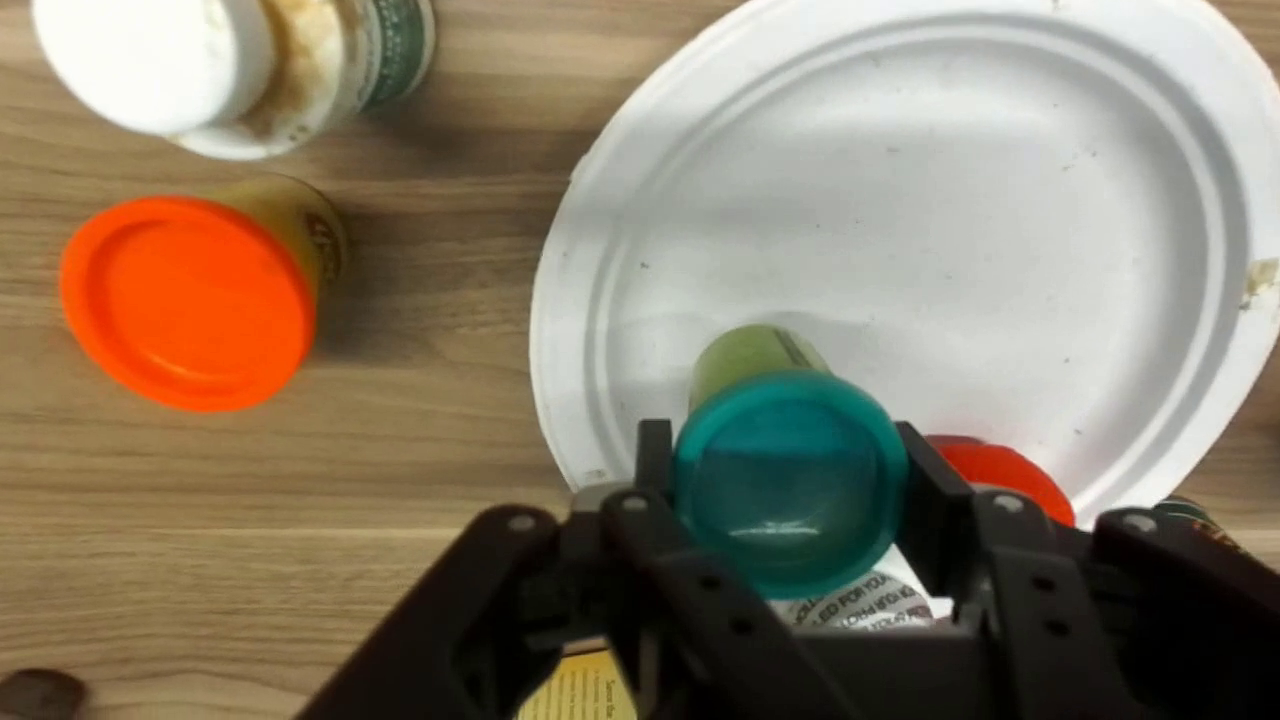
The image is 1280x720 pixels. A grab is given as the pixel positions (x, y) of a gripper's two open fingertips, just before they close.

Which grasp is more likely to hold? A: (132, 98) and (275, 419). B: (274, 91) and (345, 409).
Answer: A

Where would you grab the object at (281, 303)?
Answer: [[127, 146], [348, 372]]

